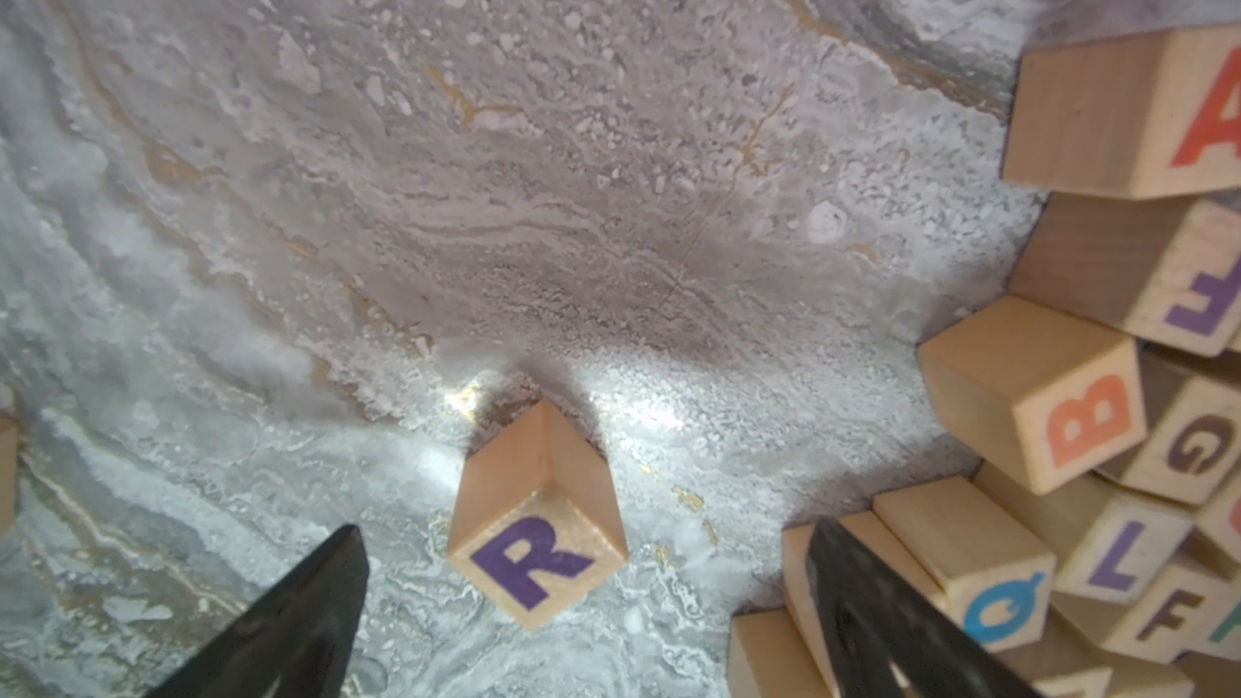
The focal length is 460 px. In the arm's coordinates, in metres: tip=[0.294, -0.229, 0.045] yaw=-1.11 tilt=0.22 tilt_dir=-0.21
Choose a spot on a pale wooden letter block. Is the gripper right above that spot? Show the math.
Pale wooden letter block: pixel (537, 541)
Spot straight below the gripper: (587, 526)
Error right in the picture ~ -0.010 m
Error up in the picture ~ -0.003 m
Picture right, in the arm's axes = (cos(yaw), sin(yaw)) = (cos(-1.11), sin(-1.11)) = (0.445, -0.896)
Picture up, in the arm's axes = (-sin(yaw), cos(yaw)) = (0.896, 0.445)
Move = error right * picture right + error up * picture up = -0.010 * (0.445, -0.896) + (-0.003) * (0.896, 0.445) = (-0.007, 0.008) m
New position = tip + move = (0.294, -0.229) + (-0.007, 0.008) = (0.287, -0.221) m
Length of the move = sqrt((-0.007)**2 + 0.008**2) = 0.011 m
Lined up (within 0.02 m)? 0.011 < 0.02, so yes
